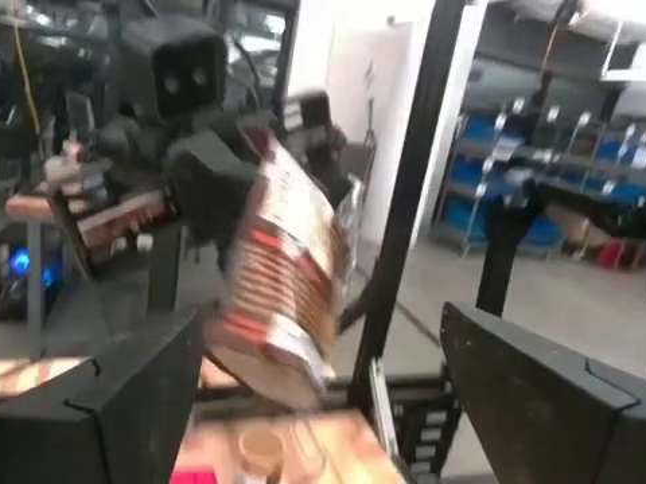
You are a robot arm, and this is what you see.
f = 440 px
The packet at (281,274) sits fourteen centimetres from the camera.
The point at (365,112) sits four hundred four centimetres from the camera.
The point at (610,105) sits four hundred eighty-six centimetres from the camera.
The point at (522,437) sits eight centimetres from the camera.
